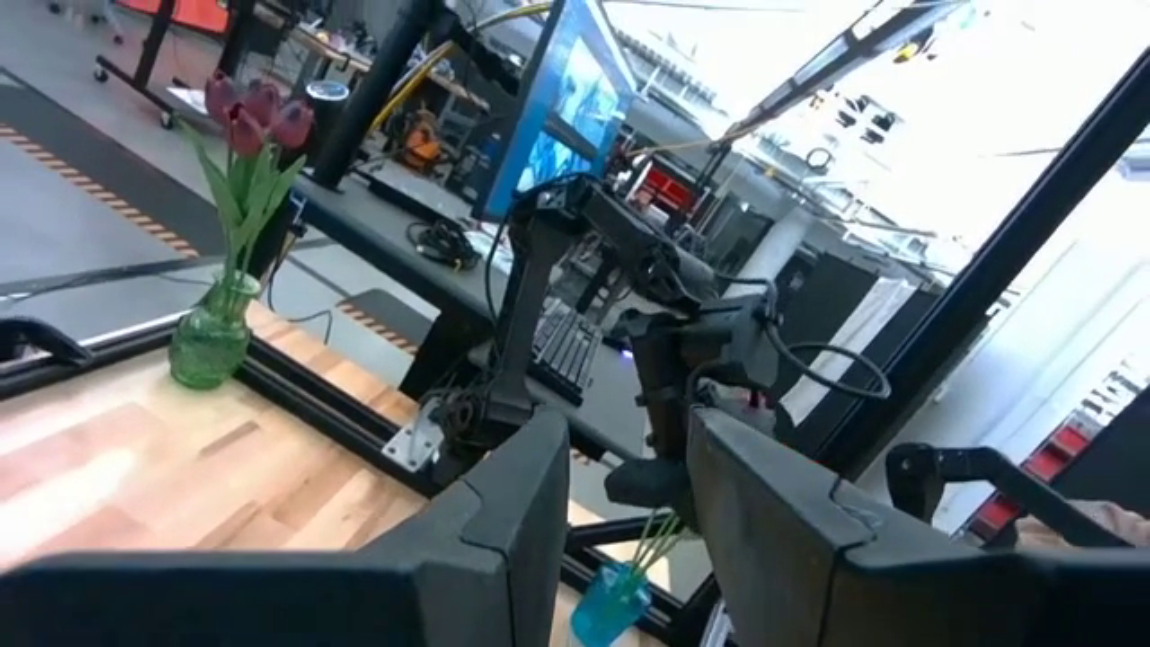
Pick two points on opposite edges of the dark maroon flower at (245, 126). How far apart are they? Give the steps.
True span ~ 4.4 cm
Edge pixels: (245, 106), (245, 155)
Apparent span = 155 - 106 = 49 px
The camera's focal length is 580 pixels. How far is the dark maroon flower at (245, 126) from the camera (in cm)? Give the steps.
Depth = focal length * true span / apparent span = 580 * 4.4 / 49 = 52.1 cm
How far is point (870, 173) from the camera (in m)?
4.949
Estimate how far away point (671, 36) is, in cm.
483.5
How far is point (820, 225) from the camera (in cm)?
524.6
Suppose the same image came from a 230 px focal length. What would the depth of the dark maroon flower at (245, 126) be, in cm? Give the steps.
Depth = focal length * true span / apparent span = 230 * 4.4 / 49 = 20.7 cm
